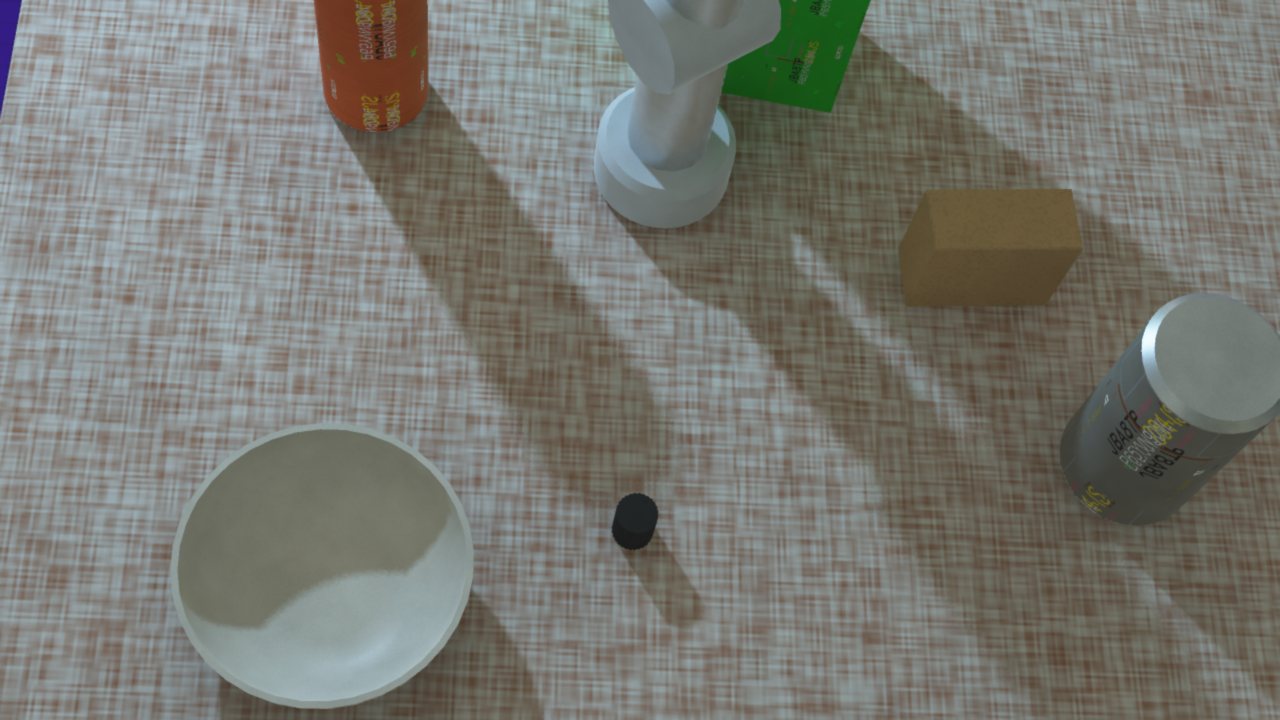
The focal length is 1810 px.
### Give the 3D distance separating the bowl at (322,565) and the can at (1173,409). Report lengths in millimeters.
About 377 millimeters

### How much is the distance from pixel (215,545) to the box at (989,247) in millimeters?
About 380 millimeters

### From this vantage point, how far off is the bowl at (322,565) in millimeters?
About 812 millimeters

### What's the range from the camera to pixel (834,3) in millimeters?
About 865 millimeters

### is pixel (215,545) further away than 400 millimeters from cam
Yes

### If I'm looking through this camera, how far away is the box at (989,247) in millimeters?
About 852 millimeters

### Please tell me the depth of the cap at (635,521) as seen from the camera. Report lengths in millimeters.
About 816 millimeters

